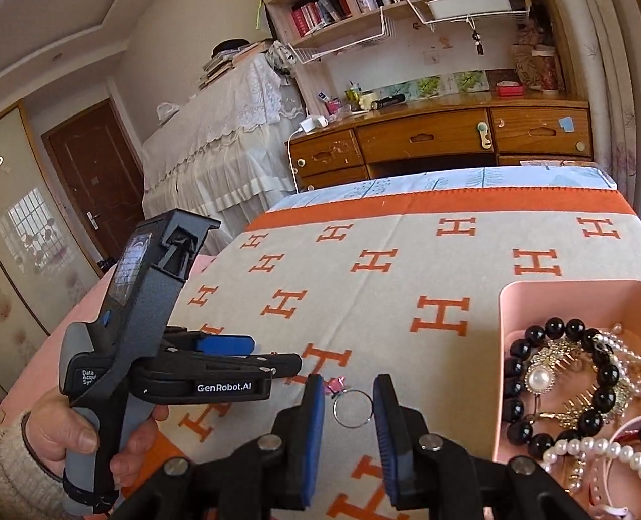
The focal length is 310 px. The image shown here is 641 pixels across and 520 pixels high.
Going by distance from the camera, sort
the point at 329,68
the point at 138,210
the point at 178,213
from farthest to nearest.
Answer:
the point at 138,210 > the point at 329,68 > the point at 178,213

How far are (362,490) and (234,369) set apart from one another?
0.104 metres

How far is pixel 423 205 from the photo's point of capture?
41.5 centimetres

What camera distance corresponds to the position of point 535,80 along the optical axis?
33.32 inches

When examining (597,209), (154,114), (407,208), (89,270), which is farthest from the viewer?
(154,114)

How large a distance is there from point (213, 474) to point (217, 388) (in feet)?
0.318

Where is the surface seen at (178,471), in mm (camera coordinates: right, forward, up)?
(-39, 60, -52)

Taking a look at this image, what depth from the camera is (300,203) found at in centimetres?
64.0

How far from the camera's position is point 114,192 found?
2791 mm

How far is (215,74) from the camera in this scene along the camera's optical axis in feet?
4.858

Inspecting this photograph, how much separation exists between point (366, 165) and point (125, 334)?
113.8 centimetres

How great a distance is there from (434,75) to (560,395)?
153.8 cm

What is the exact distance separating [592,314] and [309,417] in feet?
0.656

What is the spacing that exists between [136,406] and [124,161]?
363.8cm

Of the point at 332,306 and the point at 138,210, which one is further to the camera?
the point at 138,210

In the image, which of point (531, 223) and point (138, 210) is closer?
point (531, 223)

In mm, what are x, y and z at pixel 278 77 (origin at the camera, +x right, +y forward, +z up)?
(-218, 1290, 881)

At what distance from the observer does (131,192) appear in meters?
2.948

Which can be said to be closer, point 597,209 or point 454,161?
point 597,209

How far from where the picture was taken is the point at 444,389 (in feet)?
0.578

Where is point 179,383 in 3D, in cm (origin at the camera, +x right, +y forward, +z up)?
(-7.6, 14.2, -6.2)

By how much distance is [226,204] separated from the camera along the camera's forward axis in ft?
5.128

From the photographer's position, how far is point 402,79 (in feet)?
4.357
